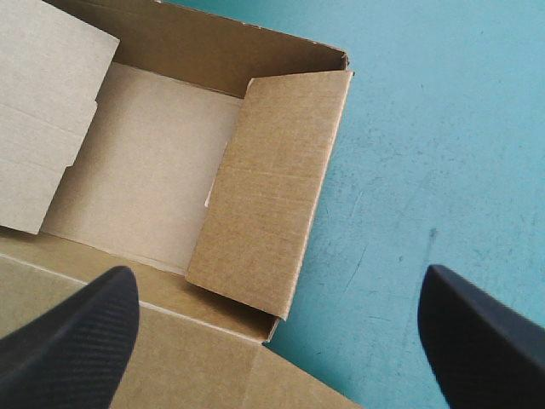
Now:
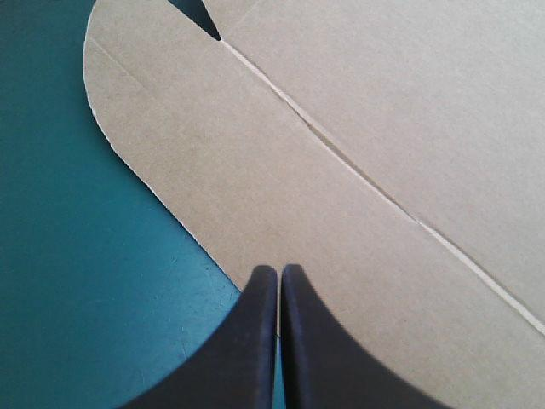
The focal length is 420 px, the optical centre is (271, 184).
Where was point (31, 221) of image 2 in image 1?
out of view
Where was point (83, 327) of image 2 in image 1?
out of view
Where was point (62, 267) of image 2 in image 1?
out of view
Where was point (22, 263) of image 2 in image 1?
out of view
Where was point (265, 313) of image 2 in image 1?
on the gripper
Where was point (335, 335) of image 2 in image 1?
on the gripper
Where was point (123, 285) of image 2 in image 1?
out of view
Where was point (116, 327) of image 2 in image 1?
out of view
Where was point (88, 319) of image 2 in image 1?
out of view
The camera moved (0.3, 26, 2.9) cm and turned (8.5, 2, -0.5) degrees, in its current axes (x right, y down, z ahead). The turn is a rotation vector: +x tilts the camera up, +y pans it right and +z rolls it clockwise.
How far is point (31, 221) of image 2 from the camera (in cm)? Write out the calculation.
In image 1: out of view, so can't triangulate
Depth by eye ≈ 25.9 cm
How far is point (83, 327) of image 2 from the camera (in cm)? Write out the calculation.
In image 1: out of view, so can't triangulate
Depth by eye ≈ 23.7 cm
